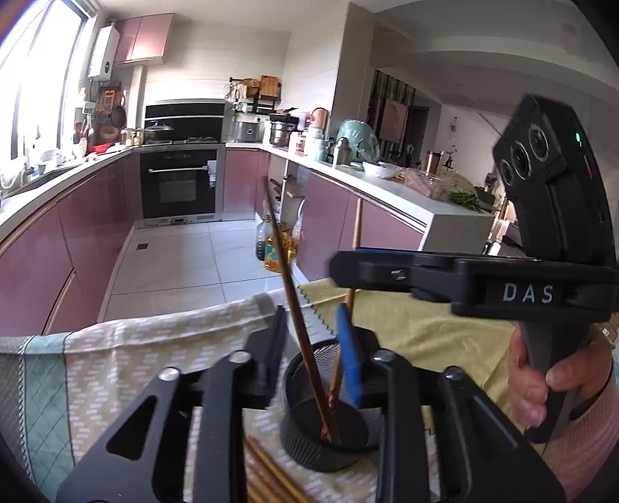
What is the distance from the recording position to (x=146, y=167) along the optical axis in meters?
1.636

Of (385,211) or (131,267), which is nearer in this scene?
(385,211)

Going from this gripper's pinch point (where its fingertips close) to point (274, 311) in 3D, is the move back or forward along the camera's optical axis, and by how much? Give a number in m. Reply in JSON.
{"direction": "forward", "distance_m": 0.165}

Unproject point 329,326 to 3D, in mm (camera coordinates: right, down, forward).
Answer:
(23, 97, 295)

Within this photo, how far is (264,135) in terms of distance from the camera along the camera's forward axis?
7.150ft

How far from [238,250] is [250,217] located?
64.5cm

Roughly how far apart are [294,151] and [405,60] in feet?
7.061

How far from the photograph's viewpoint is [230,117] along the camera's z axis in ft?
7.214

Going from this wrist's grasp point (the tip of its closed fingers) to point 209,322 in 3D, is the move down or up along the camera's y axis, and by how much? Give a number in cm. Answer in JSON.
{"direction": "down", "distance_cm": 4.8}

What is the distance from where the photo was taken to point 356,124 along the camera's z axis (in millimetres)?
1455

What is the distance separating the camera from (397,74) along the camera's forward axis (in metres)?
2.711

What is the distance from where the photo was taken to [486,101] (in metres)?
2.530

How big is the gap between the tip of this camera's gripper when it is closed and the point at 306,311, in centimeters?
18.4

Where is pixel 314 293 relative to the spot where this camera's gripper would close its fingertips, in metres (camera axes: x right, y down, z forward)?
(0.005, 0.027, 0.211)

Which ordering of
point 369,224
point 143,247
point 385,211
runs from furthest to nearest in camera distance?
point 143,247
point 369,224
point 385,211

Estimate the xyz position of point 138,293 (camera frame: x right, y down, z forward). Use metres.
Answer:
(-1.070, 0.261, 1.174)

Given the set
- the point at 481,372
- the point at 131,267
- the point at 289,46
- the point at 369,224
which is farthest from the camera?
the point at 289,46

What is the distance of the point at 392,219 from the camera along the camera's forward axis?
779mm

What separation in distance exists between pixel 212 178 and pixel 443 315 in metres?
2.154

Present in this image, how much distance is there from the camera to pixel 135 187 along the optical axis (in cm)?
164.4

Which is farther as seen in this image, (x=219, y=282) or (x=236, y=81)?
(x=236, y=81)

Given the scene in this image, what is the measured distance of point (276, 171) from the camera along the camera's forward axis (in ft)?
6.035

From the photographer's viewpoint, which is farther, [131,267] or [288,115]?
[288,115]

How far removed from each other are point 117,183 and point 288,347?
6.042 feet

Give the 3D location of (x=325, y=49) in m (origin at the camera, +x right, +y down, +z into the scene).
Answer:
(0.113, -1.661, 1.442)

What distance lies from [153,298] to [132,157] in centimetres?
130.2

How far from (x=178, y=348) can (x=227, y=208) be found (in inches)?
85.98
